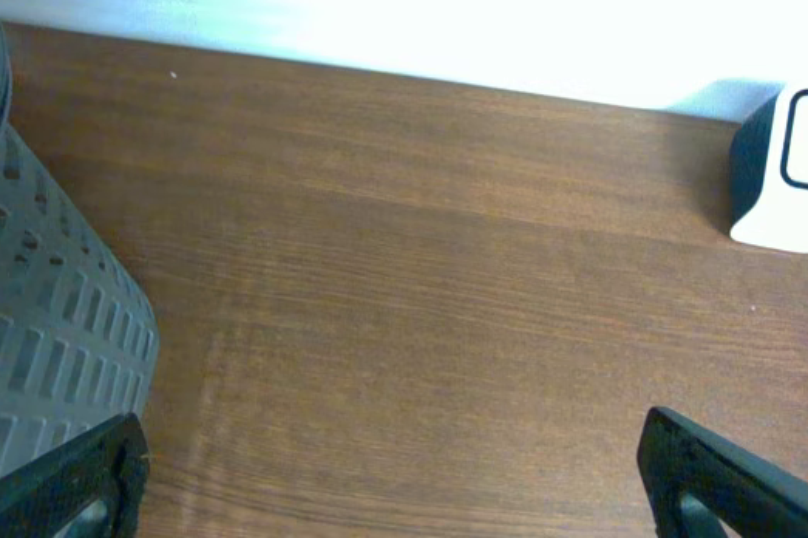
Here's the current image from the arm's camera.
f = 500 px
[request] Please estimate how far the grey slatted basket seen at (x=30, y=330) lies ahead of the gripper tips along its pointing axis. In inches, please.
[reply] 4.5
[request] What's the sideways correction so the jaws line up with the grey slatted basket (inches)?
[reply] 6.4 to the left
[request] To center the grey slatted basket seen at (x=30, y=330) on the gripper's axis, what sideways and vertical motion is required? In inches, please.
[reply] 6.4 to the left, 2.1 down
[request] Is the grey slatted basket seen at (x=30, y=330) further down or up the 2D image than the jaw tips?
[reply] up
